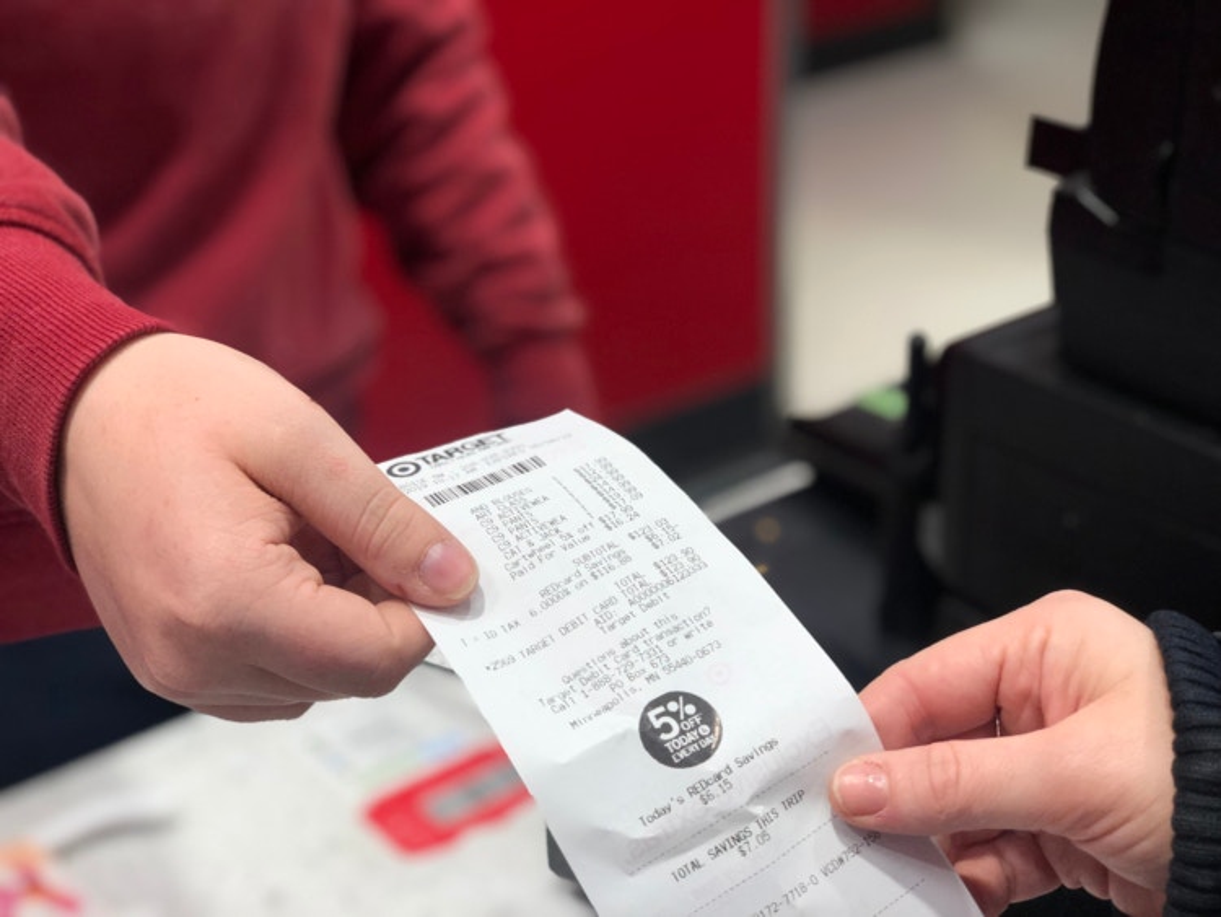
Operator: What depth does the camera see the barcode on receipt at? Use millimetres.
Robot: 663
